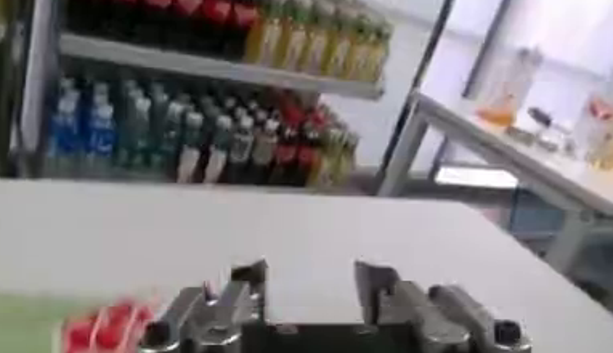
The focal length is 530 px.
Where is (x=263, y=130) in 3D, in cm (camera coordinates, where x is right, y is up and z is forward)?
(-11.6, 12.4, 141.4)

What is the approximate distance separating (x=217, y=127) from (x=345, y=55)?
0.410 meters

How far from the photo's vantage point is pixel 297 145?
148.4 centimetres

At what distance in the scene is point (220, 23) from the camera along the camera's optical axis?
123.5 centimetres

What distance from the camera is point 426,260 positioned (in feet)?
1.853

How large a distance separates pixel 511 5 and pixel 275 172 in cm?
172.0

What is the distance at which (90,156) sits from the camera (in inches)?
47.03

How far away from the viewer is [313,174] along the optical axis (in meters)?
1.559

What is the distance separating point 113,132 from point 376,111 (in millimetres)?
1509

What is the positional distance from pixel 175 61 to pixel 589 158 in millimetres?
1030

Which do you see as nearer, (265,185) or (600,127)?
(600,127)

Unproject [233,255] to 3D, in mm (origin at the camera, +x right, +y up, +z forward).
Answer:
(-62, -66, 447)

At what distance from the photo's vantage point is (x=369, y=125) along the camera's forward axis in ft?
8.263

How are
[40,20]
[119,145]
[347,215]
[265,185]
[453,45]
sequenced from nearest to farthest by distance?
[347,215] → [40,20] → [119,145] → [265,185] → [453,45]

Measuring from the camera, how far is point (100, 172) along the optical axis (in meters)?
1.217

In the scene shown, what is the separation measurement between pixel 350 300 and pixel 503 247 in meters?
0.306

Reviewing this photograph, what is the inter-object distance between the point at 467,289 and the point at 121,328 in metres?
0.348

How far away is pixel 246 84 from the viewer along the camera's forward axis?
158.3 cm

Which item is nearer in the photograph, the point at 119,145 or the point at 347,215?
the point at 347,215

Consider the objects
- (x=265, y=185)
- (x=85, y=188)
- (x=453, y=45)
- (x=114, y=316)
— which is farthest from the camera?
(x=453, y=45)

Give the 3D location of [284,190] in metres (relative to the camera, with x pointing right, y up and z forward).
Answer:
(-0.065, -0.038, 1.538)

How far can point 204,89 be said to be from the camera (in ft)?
4.928
